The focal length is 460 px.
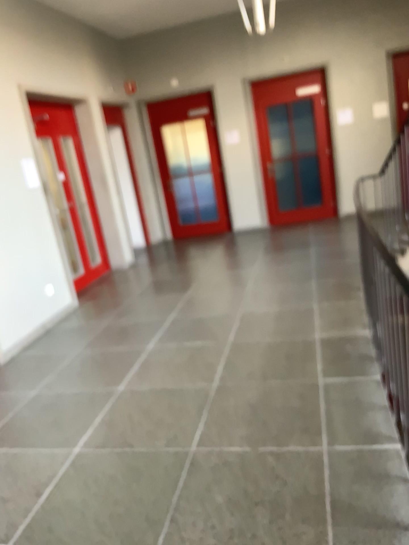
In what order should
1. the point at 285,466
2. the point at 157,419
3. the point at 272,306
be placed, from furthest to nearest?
the point at 272,306, the point at 157,419, the point at 285,466

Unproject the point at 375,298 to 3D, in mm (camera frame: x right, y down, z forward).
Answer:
(1009, 162, 2752)

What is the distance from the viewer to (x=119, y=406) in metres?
3.01

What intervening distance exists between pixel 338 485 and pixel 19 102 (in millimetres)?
4557

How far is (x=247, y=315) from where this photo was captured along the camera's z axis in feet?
13.8

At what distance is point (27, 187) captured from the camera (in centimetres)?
482

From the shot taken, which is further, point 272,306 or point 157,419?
point 272,306

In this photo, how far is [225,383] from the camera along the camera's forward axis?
10.2 feet

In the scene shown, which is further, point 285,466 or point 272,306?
point 272,306

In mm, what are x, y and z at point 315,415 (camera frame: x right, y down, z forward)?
(614, 806, 2584)

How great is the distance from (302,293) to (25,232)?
9.35ft

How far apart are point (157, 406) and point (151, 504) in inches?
33.3

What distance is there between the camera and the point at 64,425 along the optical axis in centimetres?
289

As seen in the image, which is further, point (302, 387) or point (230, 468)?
point (302, 387)

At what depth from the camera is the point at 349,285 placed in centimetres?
455

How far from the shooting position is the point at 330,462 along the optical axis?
7.24 feet

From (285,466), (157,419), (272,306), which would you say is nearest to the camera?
(285,466)

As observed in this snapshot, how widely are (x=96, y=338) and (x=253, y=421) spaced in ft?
6.92

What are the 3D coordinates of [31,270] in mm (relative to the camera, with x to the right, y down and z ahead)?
(-1776, -5, 4742)

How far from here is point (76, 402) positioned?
3.15 m

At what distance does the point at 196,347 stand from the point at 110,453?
1.32 m

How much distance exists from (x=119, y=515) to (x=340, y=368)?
5.41 feet

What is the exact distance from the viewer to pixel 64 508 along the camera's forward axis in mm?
2193
